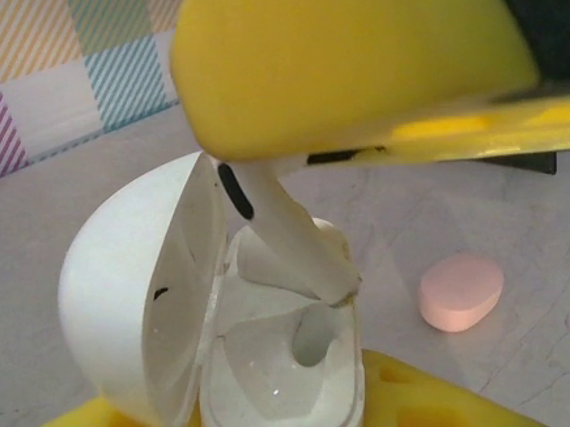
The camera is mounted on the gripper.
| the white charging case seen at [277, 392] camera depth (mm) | 61 |
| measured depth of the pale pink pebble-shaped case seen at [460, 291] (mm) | 321 |
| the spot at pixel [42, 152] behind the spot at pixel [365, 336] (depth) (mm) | 210 |
